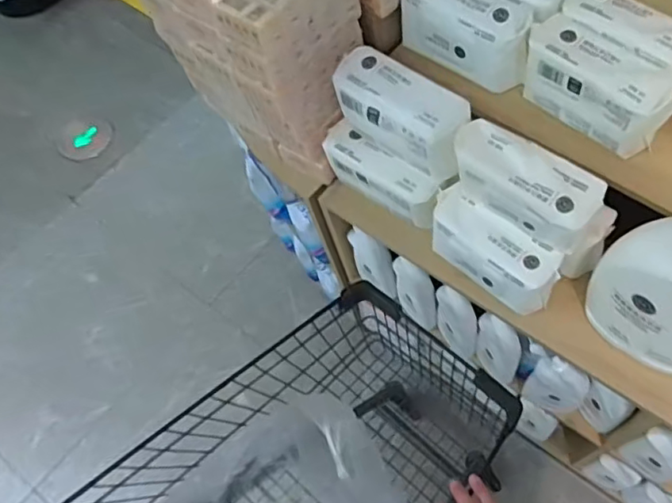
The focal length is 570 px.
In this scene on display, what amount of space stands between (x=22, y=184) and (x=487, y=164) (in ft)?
5.920

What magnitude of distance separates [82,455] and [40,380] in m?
0.236

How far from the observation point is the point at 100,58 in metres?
2.359

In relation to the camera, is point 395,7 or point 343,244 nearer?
point 395,7

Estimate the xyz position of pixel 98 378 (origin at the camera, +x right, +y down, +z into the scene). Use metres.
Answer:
(-0.620, 0.344, 1.662)

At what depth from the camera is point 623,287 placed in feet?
2.055

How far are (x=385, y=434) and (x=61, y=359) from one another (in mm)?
1063

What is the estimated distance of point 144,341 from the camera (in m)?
1.690

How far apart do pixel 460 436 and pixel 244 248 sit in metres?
0.925

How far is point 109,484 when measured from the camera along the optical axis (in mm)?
755

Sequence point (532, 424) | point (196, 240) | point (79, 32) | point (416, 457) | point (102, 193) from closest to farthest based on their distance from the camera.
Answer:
1. point (416, 457)
2. point (532, 424)
3. point (196, 240)
4. point (102, 193)
5. point (79, 32)

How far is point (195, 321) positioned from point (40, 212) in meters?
0.674

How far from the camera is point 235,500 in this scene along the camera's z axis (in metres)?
1.025

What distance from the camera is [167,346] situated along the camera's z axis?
167.7 centimetres

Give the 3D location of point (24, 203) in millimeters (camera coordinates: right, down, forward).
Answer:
(-954, -149, 1998)

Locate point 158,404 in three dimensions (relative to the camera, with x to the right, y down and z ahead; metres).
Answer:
(-0.458, 0.410, 1.615)

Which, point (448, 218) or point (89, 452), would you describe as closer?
point (448, 218)

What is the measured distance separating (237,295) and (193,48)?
90.2 cm

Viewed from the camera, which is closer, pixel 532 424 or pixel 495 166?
pixel 495 166

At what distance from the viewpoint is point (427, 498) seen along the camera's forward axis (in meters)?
0.955

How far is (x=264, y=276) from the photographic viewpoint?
1649 millimetres

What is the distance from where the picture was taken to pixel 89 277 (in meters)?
1.808

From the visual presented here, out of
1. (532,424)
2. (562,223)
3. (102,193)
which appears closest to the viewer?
(562,223)
